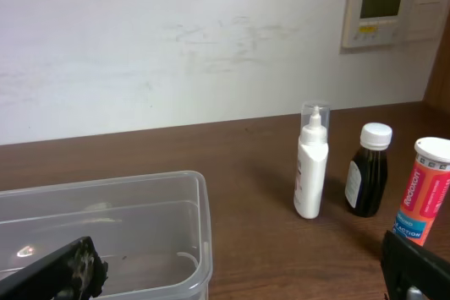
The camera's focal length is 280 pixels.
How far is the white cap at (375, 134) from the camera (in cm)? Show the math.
Real size ≈ 3.0 cm
Opposite edges: (373, 150), (378, 123)
Size in pixels = sqrt((378 - 373)^2 + (150 - 123)^2) = 27 px
Distance from the camera = focal length * real size / size in pixels = 280 * 3.0 / 27 = 31.1 cm
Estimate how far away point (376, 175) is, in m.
0.311
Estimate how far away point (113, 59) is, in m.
0.548
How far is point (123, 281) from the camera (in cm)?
28.0
